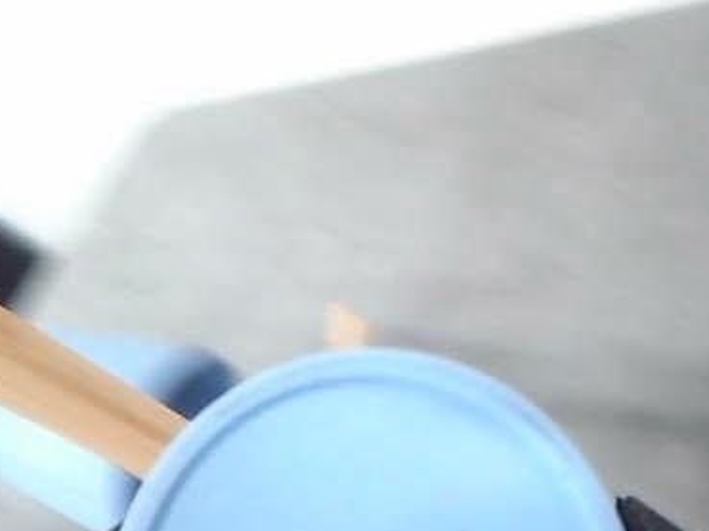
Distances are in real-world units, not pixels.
Distance of the spot at pixel (115, 497) relative to the spot at pixel (543, 514)?
24.8 centimetres.
Which has the lower depth value, the spot at pixel (249, 224) or the spot at pixel (115, 497)?
The spot at pixel (115, 497).
Work out how far the spot at pixel (287, 480) is from the camera's viewpoint.
9.7 centimetres.
In the actual world, the spot at pixel (249, 224) is how far from the spot at pixel (287, 480)?
71.5 centimetres.
